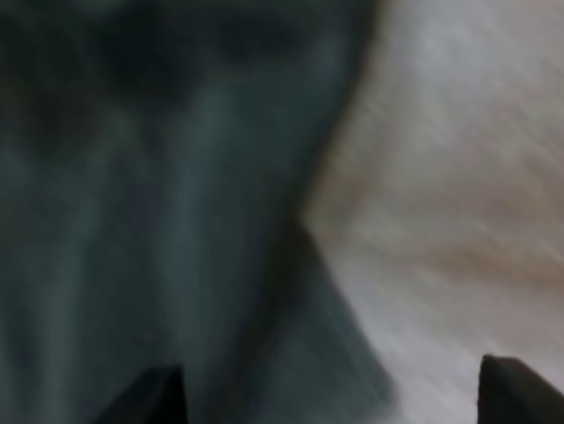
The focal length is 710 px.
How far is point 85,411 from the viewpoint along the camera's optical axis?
0.300 m

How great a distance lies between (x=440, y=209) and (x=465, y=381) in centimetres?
6.5

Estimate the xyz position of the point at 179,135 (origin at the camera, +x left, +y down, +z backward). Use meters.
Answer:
(0.041, -0.030, -0.284)

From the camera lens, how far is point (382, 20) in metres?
0.263

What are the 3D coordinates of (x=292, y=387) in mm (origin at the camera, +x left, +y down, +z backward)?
(-4, 69, -279)

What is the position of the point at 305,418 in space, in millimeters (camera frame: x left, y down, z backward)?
(-9, 81, -278)

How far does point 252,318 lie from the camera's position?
0.281 m

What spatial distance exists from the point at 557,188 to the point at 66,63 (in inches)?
7.78

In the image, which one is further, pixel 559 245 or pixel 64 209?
pixel 64 209

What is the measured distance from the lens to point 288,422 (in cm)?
28.0

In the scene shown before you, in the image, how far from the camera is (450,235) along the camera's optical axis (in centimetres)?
26.0

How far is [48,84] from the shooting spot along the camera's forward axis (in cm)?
29.7

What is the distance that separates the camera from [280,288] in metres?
0.278

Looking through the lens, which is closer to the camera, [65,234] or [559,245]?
[559,245]

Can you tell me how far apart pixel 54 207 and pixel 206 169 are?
0.070 m

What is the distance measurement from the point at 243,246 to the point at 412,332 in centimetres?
7.3

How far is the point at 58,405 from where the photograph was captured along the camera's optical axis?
304mm

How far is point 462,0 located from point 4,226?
20.7cm

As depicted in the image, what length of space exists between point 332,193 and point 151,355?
100 mm

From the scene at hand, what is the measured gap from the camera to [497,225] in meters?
0.255
